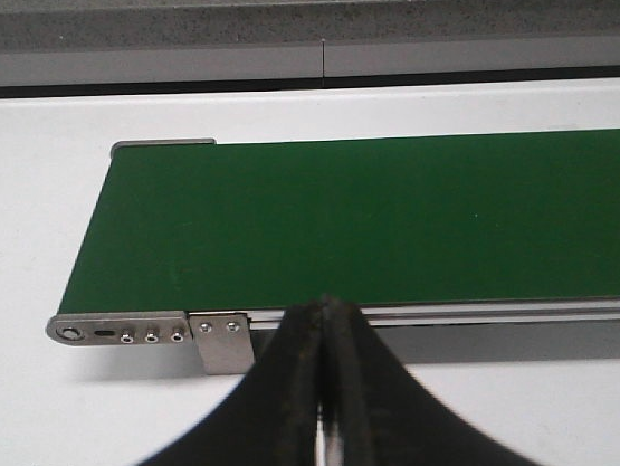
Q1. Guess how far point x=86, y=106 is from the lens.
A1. I'd say 22.3 inches.

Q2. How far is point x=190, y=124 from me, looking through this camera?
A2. About 21.3 inches from the camera.

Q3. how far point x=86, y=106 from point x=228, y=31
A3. My estimate is 6.7 inches.

